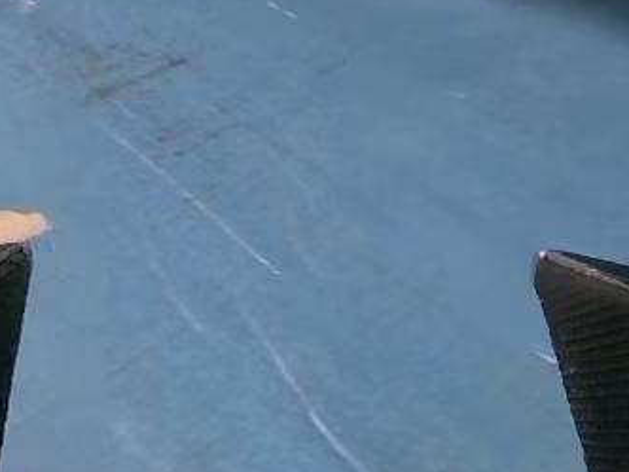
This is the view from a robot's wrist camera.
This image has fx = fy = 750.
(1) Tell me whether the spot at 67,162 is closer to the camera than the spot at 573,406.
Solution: nope
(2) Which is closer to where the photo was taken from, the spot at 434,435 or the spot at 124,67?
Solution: spot at 434,435
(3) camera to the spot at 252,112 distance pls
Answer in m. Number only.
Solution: 0.300
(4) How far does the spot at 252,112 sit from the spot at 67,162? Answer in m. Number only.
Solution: 0.077
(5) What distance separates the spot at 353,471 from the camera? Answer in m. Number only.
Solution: 0.191
